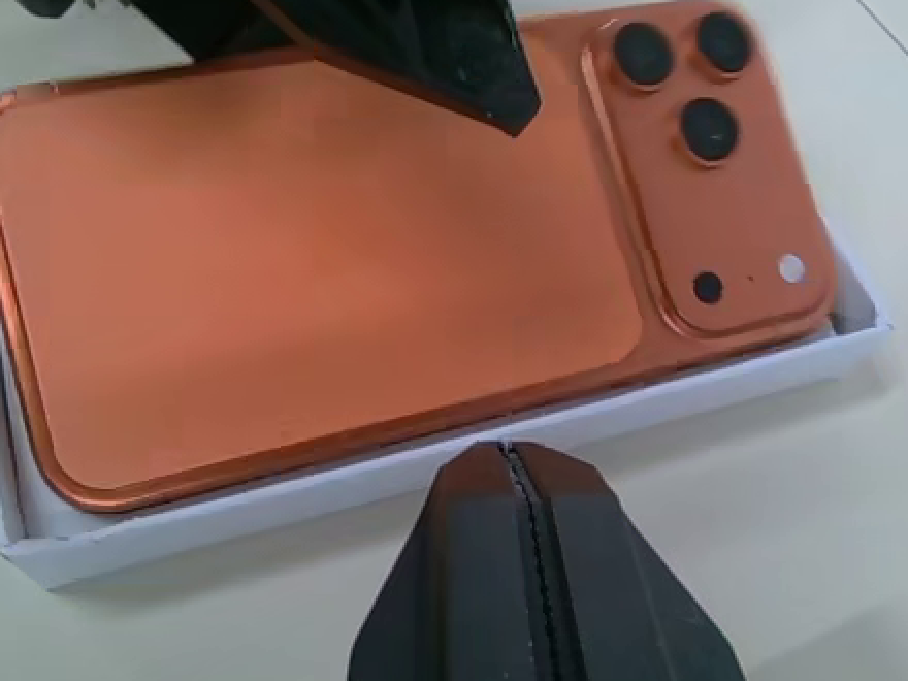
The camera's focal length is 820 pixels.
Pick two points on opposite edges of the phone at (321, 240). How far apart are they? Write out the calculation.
True size ≈ 15.7 cm
Edges: (1, 316), (789, 131)
Size in pixels = √((789 - 1)² + (316 - 131)²) = 809 px
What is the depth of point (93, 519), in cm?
13.6
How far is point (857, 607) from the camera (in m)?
0.162
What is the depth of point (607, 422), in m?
0.163
